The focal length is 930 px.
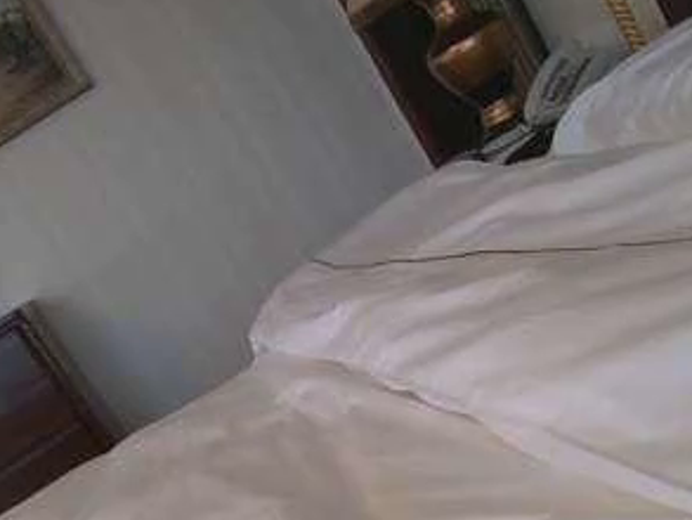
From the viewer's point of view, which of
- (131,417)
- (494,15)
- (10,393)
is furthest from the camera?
(131,417)

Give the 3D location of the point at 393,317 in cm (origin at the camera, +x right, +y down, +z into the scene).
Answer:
(4.5, 5.7, 90.0)

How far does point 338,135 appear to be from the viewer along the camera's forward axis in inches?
139.45

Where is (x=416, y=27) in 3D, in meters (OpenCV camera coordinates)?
(0.241, -0.800, 3.380)

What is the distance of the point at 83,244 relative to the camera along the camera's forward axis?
10.855ft

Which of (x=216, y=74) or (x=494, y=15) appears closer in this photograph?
(x=494, y=15)

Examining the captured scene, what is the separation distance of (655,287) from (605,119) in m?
1.04

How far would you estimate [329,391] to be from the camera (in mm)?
1011

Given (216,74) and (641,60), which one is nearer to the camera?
(641,60)

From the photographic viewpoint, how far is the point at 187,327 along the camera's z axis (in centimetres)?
340.1

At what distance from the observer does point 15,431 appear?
280.9 cm

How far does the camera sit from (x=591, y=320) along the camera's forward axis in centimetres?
59.2

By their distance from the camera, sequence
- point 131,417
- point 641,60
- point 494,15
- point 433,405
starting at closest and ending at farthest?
point 433,405 < point 641,60 < point 494,15 < point 131,417

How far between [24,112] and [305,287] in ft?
7.20

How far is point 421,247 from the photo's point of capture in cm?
113.5

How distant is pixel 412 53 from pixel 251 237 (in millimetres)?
868

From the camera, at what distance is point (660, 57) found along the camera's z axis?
1465mm

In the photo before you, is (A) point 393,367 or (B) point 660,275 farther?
(A) point 393,367

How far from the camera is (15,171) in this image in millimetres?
3248

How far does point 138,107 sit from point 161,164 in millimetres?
213

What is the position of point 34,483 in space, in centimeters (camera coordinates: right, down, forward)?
(-99.1, 70.7, 282.4)

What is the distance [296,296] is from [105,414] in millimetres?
2136

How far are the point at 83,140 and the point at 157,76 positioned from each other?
1.138ft
